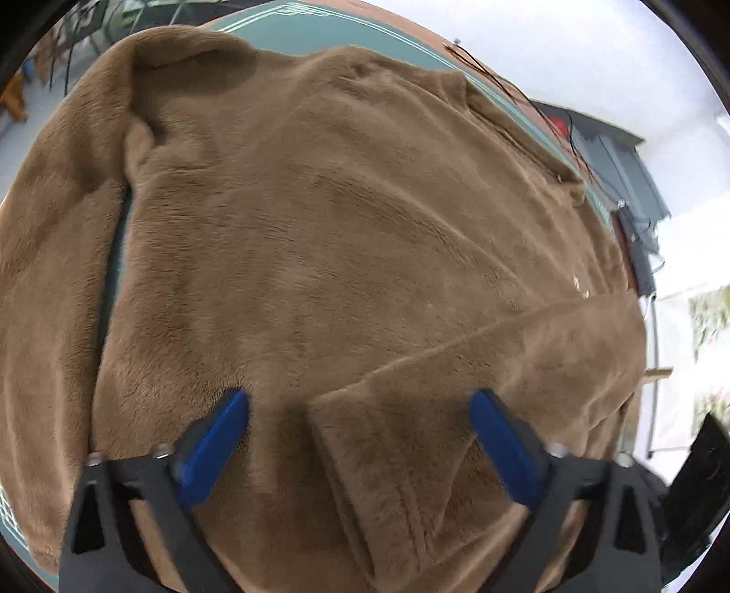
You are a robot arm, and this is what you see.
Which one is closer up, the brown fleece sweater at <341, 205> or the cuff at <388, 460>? the cuff
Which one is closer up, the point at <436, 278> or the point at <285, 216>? the point at <285, 216>
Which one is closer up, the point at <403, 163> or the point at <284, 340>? the point at <284, 340>
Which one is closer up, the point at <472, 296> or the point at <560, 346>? the point at <472, 296>
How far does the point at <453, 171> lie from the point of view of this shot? about 17.6 cm
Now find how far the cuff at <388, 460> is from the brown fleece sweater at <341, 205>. about 12.6 cm
